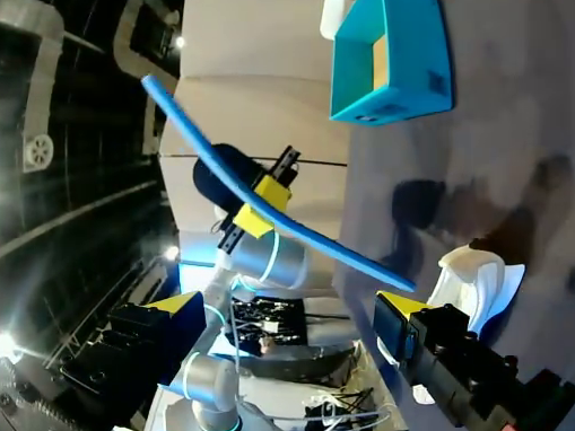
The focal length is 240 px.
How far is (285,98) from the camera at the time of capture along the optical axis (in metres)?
1.659

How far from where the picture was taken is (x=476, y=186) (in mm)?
282

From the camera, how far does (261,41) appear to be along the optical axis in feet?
4.858

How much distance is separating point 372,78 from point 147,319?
79.7 centimetres

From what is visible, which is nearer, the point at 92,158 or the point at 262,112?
the point at 262,112

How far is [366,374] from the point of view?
1972 millimetres

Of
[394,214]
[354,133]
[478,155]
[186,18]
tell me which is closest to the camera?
[478,155]

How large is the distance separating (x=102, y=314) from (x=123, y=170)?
307.8 centimetres

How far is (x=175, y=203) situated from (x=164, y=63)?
15.481 feet

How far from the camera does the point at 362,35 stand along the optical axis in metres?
0.545

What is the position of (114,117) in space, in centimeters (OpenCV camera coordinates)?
(-349.3, -193.2, 355.5)

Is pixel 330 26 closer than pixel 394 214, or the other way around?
pixel 394 214

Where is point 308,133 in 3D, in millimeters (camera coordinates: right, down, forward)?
(156, -595, 1655)

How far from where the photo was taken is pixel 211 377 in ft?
1.308

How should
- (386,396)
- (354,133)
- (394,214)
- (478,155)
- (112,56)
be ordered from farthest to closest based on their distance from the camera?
(112,56) → (386,396) → (354,133) → (394,214) → (478,155)

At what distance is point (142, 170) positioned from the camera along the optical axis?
4.819 meters

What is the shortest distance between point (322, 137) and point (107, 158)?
4.391m

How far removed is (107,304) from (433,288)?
558.9 centimetres

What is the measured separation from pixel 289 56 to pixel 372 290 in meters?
1.759

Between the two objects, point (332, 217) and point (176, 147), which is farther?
point (332, 217)

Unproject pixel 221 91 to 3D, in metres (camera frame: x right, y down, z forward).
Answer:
(-0.513, -0.957, 1.620)

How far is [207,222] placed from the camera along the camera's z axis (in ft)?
6.582

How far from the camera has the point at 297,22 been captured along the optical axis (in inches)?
54.69
